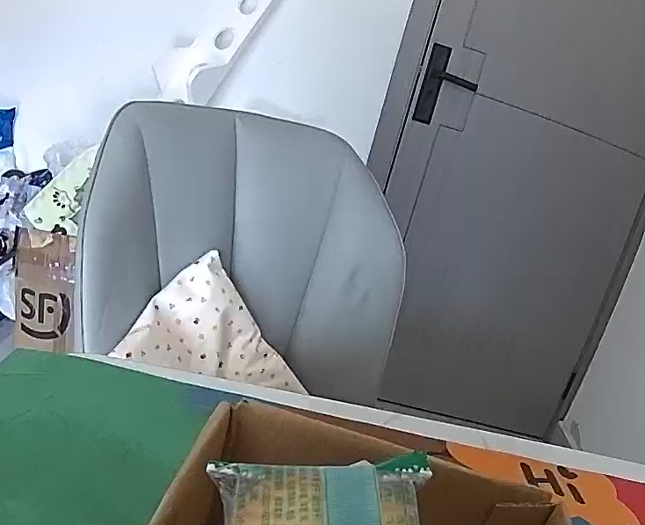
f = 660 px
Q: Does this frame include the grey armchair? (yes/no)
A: yes
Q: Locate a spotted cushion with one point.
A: (213,328)
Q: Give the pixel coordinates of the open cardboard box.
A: (192,495)
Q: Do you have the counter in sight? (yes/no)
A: yes
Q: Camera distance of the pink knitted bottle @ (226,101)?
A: I don't see the pink knitted bottle anywhere in the frame.
